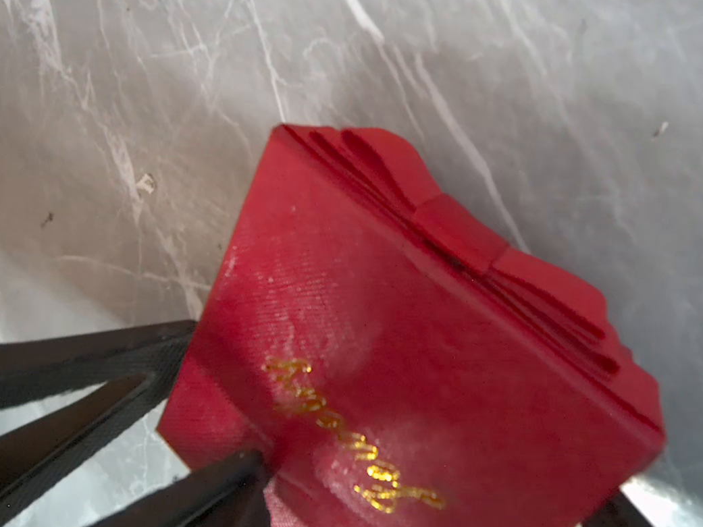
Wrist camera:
- So how far away from us is point (3, 244) in this picture, in cm? Just the number.
= 21.1
- Looking at this photo, what's the depth of the red textured gold-lettered jewelry box seen at (422, 337), in cm? Just the number.
= 8.0
- Depth estimate for point (652, 357), please. (Unit: cm) Just the number.
= 9.5
- Find the depth of point (420, 251). (Unit: cm) Just the number.
= 7.8
- Report the depth value at point (295, 323). (Unit: cm) Just the number.
= 9.5
